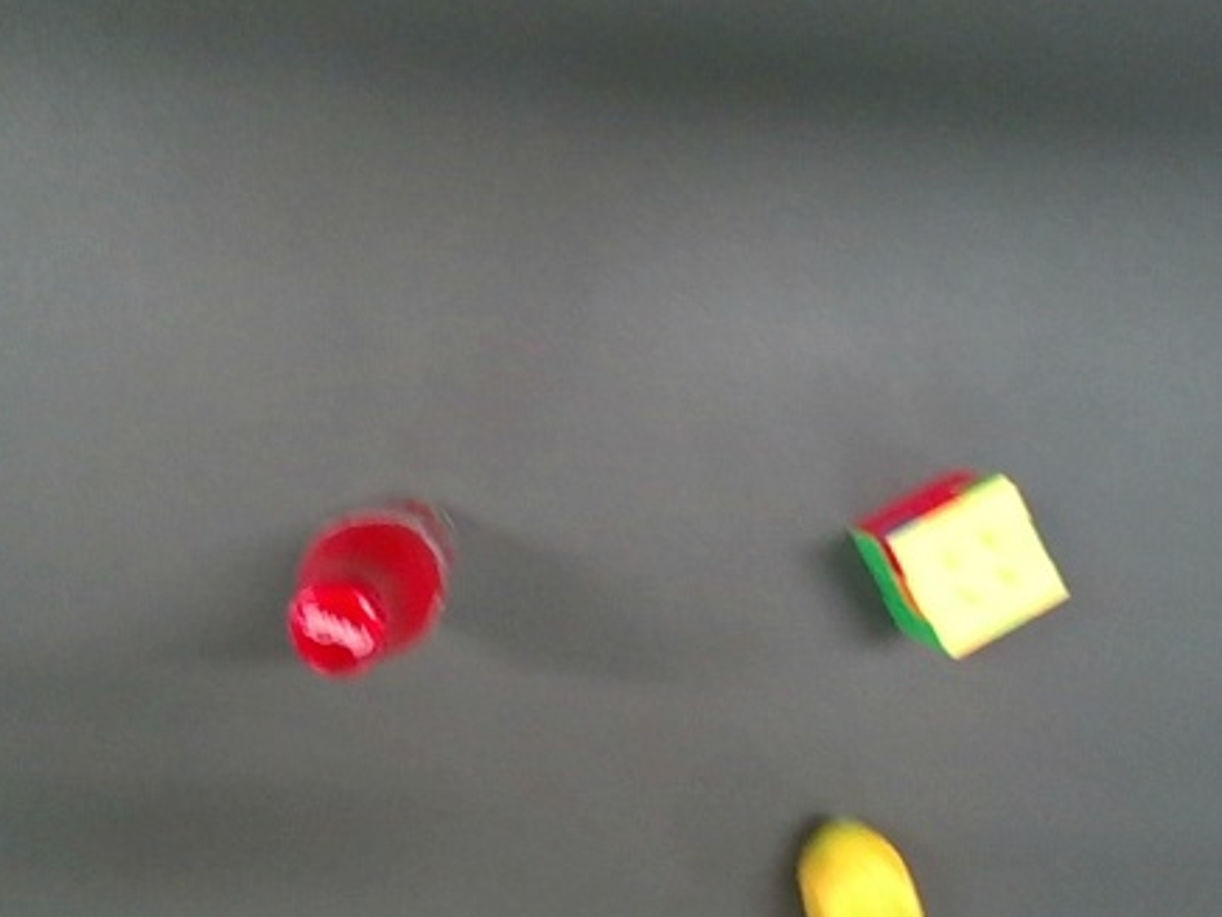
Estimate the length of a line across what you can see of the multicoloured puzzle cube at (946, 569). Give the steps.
Real span ≈ 6.6 cm
Edge pixels: (887, 600), (1032, 525)
Span in the image = √((1032 - 887)² + (600 - 525)²) = 163 px
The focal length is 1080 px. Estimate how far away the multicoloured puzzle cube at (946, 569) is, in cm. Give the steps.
Depth = focal length × real span / span in the image = 1080 × 6.6 / 163 = 43.7 cm
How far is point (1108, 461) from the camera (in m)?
0.501
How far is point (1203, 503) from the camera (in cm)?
50.6
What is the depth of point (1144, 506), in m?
0.505
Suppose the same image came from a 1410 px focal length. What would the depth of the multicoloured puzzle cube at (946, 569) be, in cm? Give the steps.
Depth = focal length × real span / span in the image = 1410 × 6.6 / 163 = 57.1 cm
